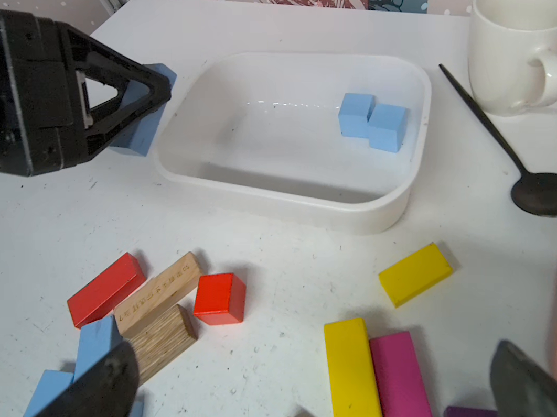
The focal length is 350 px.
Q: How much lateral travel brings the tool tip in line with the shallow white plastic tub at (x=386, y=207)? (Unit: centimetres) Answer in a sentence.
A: The lateral shift required before the jaws line up with the shallow white plastic tub at (x=386, y=207) is 5.0 centimetres to the right.
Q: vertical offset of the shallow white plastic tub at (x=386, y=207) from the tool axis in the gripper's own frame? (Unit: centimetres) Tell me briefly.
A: The gripper should go 5.5 centimetres down.
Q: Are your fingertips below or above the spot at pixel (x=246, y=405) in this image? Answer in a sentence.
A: The fingertips appear above the spot at pixel (x=246, y=405) in the image.
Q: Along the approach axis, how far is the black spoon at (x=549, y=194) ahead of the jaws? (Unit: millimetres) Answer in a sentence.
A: Measured along the approach axis, the fingertips are short of the black spoon at (x=549, y=194) by 173 millimetres.
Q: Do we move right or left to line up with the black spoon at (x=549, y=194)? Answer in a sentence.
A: For alignment with the black spoon at (x=549, y=194), the direction of travel is right.
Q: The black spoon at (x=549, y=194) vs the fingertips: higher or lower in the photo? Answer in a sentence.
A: In the photo, the black spoon at (x=549, y=194) appears higher than the fingertips.
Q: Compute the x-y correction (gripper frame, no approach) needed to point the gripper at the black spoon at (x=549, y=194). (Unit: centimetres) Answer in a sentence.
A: The gripper should go 18.0 centimetres to the right and 5.8 centimetres down.
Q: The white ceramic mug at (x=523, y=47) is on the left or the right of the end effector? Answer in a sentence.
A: To line up with the white ceramic mug at (x=523, y=47), the gripper must shift right.
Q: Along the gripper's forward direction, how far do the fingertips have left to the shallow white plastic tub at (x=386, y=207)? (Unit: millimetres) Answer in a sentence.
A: Ignoring sideways offset, the shallow white plastic tub at (x=386, y=207) is ahead of the fingertips along the gripper's axis by 150 millimetres.
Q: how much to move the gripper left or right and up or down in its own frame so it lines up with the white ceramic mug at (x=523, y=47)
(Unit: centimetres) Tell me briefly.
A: Shift 16.0 centimetres to the right and 3.7 centimetres up.
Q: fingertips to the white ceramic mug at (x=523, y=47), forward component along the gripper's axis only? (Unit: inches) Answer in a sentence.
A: The gripper's remaining advance to be level with the white ceramic mug at (x=523, y=47) is 8.7 inches.
